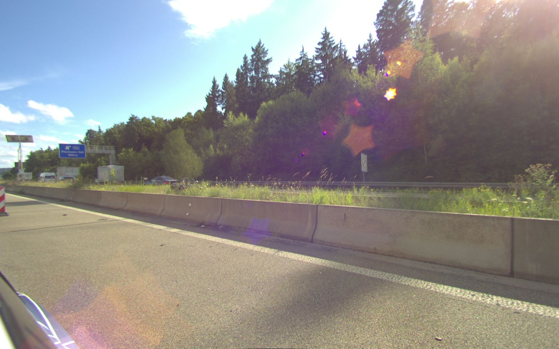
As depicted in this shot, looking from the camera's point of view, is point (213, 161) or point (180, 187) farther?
point (213, 161)

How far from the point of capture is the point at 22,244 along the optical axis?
22.1 ft

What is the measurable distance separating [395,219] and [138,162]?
222 feet

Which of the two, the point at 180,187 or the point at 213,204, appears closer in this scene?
the point at 213,204

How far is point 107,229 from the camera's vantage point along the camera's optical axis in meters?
8.64

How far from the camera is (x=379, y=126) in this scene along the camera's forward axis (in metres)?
28.5

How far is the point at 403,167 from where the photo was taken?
87.7 feet

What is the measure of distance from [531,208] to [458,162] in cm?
2105

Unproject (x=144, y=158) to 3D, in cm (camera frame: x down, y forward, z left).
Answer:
(-343, 6762, 3042)

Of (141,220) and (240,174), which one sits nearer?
(141,220)

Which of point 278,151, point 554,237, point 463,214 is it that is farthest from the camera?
point 278,151

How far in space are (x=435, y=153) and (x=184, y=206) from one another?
2470 cm

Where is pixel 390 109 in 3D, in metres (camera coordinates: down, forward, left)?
(-5.69, 26.41, -10.50)

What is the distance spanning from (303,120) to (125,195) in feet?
72.1

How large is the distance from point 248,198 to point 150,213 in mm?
5183

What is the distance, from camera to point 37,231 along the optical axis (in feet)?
28.1

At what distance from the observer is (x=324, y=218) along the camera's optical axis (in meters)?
6.50

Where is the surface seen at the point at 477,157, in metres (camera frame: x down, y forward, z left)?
(-1.23, 23.53, -16.34)

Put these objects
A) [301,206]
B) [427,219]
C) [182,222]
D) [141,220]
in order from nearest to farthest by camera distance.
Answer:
1. [427,219]
2. [301,206]
3. [182,222]
4. [141,220]

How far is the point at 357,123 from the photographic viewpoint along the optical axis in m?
27.3

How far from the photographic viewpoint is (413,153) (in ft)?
91.7

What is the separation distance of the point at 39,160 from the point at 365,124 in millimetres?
24409

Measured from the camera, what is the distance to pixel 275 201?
7951mm
